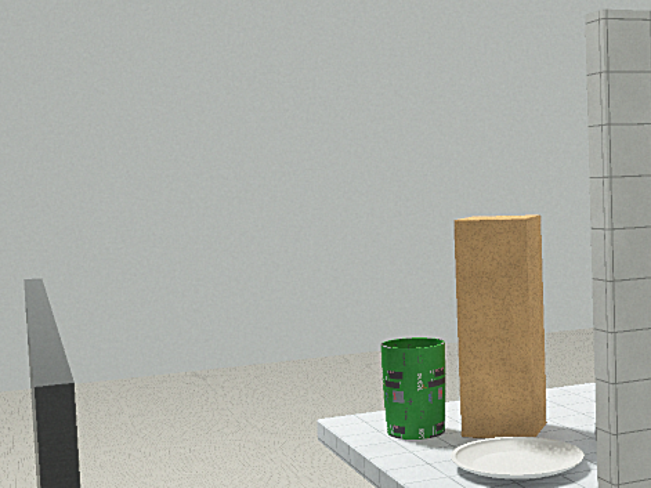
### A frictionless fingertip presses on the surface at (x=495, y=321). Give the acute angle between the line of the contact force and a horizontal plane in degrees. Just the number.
0

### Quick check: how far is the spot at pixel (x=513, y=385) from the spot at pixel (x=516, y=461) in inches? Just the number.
4.4

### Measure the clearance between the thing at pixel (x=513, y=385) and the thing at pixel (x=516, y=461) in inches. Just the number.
1.2

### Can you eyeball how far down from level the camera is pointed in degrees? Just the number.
4

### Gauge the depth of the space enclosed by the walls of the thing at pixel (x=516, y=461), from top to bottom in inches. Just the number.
0.4

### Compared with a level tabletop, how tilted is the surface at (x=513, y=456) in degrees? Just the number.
1

